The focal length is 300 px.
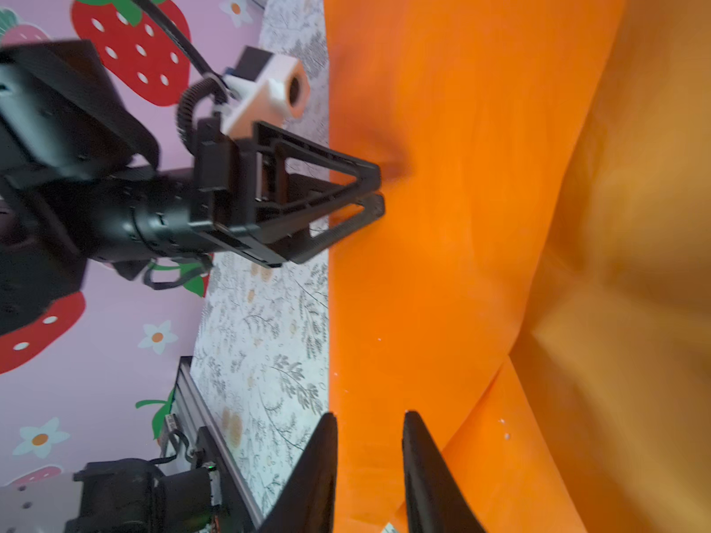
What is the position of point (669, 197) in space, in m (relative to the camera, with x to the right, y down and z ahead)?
(0.124, -0.026, 0.111)

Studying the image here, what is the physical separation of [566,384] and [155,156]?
0.246 metres

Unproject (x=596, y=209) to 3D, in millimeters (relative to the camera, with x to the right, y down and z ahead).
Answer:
(108, -24, 128)

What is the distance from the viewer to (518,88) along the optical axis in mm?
140

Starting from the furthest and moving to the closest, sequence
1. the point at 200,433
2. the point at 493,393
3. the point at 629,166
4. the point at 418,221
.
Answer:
the point at 200,433
the point at 418,221
the point at 493,393
the point at 629,166

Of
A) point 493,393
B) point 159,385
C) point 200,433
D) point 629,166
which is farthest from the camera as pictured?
point 159,385

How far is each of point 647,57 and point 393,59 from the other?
0.443 ft

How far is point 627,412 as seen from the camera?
11.7cm

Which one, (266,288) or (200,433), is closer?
(266,288)

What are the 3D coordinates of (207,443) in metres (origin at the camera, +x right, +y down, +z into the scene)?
(-0.209, 0.235, 0.441)

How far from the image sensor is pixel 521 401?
0.144m

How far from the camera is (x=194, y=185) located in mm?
164

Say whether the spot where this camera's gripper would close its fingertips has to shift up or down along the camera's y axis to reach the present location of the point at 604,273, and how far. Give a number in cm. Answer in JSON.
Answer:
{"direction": "up", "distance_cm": 4.6}

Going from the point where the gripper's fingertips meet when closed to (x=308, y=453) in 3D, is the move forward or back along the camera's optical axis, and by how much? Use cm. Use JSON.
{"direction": "back", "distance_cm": 1.9}

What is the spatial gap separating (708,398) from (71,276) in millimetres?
307

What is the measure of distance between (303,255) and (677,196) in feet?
0.614

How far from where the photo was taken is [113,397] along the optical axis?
1.934 ft

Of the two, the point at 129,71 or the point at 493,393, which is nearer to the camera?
the point at 493,393

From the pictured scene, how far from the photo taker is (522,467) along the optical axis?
141mm

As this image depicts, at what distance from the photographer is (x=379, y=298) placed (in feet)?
0.654

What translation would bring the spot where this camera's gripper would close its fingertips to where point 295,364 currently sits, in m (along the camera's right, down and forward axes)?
(-0.065, 0.046, 0.220)

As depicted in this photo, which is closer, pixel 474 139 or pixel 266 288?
pixel 474 139

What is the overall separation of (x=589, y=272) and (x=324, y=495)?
13.5 centimetres

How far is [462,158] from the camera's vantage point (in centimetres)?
16.1

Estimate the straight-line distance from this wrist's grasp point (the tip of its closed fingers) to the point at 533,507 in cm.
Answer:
10.4

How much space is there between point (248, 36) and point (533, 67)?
0.693 meters

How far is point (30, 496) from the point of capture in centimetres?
27.7
